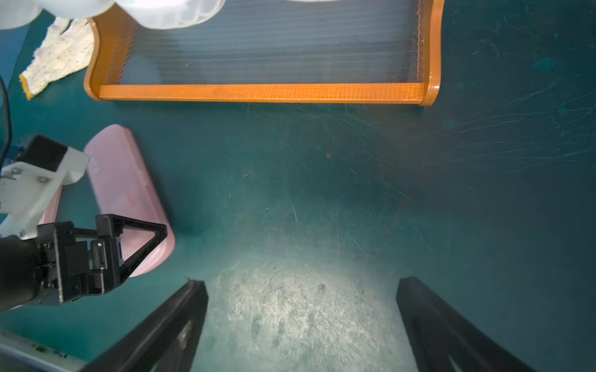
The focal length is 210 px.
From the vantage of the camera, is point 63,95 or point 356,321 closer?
point 356,321

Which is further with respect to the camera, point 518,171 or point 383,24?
point 383,24

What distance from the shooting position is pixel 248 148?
0.289 meters

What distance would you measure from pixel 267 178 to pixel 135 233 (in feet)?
0.529

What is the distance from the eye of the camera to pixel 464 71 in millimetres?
251

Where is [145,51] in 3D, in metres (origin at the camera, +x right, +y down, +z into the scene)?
(-0.254, -0.204, 0.351)

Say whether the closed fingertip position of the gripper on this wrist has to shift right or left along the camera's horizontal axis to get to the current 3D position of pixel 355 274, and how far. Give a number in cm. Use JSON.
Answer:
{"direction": "right", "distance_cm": 6.5}

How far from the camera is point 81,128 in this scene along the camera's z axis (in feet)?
1.185

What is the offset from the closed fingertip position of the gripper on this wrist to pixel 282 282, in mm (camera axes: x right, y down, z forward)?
(-17, 61, 151)

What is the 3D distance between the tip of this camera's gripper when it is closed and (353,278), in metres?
0.161

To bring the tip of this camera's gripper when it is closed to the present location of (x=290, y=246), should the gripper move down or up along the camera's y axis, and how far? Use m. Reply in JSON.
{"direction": "down", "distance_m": 0.023}

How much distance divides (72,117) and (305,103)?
419mm

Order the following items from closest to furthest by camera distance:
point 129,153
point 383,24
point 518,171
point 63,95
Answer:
point 518,171
point 383,24
point 129,153
point 63,95

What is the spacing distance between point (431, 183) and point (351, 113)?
122 millimetres

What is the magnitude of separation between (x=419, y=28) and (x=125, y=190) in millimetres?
441

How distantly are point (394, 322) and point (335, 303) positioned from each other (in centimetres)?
6.2

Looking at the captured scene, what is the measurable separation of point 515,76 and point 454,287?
23.4 centimetres

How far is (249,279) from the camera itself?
254 millimetres

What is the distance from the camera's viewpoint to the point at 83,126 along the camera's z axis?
361 mm

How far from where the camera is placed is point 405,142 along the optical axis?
0.822 feet

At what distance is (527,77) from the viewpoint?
0.779 feet

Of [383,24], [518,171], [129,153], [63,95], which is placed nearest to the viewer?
[518,171]

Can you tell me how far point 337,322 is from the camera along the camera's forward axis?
0.750ft

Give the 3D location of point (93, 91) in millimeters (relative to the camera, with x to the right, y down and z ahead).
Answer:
(-315, -130, 323)

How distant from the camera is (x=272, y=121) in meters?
0.290

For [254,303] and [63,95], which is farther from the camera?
[63,95]

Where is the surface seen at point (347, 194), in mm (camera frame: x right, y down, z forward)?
(62, 15, 252)
